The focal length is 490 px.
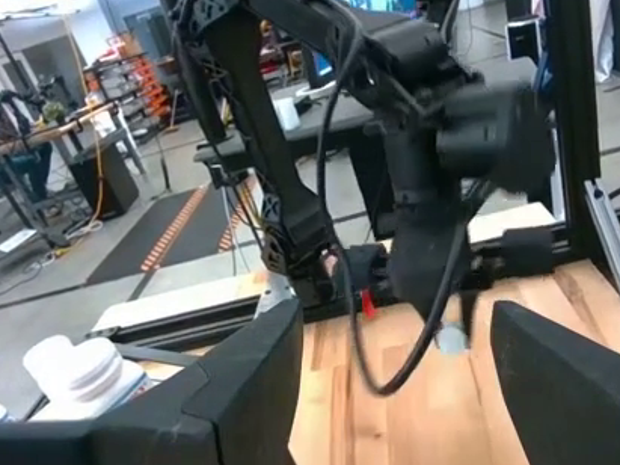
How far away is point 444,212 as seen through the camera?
0.350 meters

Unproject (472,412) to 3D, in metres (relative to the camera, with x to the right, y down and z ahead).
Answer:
(0.152, 0.168, 0.441)

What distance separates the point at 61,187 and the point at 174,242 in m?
1.720

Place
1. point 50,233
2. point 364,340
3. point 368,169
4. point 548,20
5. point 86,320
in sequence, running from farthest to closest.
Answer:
point 50,233
point 86,320
point 368,169
point 364,340
point 548,20

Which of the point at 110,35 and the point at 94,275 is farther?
the point at 110,35

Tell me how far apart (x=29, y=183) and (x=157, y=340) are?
13.297ft

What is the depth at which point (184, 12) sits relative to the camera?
0.494m

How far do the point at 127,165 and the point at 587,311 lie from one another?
475.4 centimetres

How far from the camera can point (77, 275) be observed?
10.772 ft

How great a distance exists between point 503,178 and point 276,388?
277 millimetres

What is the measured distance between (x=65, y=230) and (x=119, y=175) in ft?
1.976

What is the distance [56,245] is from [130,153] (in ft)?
3.973

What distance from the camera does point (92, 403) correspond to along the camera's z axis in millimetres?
296

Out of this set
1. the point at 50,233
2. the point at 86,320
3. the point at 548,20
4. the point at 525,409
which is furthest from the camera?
the point at 50,233

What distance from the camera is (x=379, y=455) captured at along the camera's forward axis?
1.436ft

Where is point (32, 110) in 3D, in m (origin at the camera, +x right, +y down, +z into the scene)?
(-2.240, -0.987, 4.169)

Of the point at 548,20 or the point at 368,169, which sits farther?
the point at 368,169

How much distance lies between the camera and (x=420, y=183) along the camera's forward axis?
35.6 cm

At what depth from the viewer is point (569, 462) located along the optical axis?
72 mm

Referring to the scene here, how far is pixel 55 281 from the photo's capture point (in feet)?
10.856

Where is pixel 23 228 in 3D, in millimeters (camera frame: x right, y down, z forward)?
(-2306, -29, 4159)

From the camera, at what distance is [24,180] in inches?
163.12

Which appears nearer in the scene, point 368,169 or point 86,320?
point 368,169
